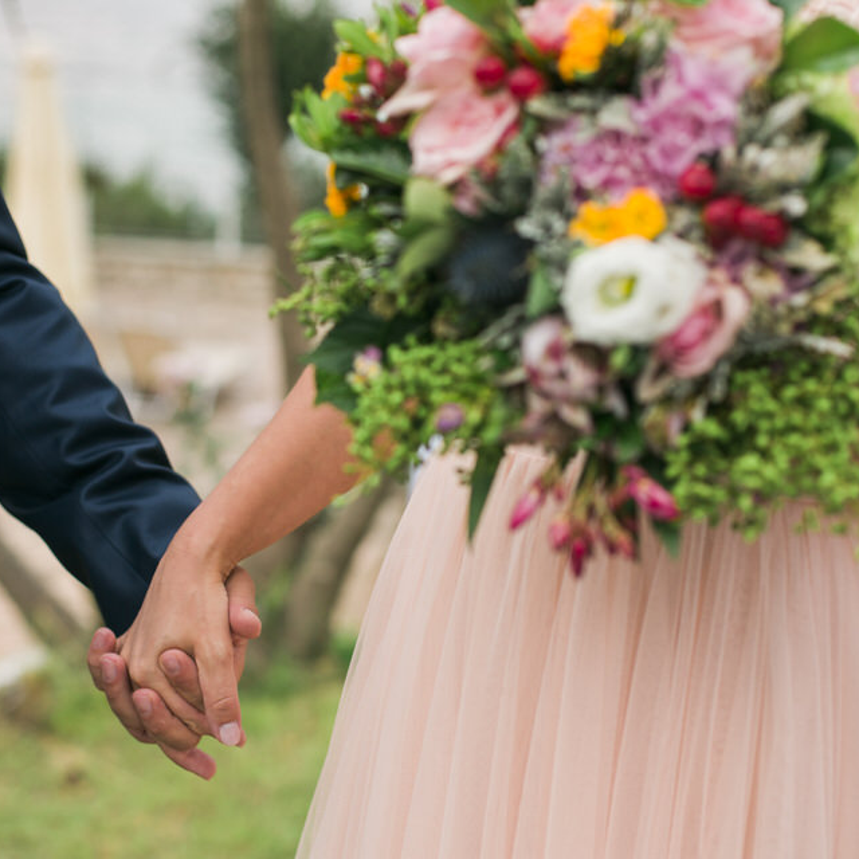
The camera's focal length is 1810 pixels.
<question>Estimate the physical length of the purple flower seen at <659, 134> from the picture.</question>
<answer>approx. 0.15 meters</answer>
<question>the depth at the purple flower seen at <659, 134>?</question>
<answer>approx. 1.23 meters</answer>
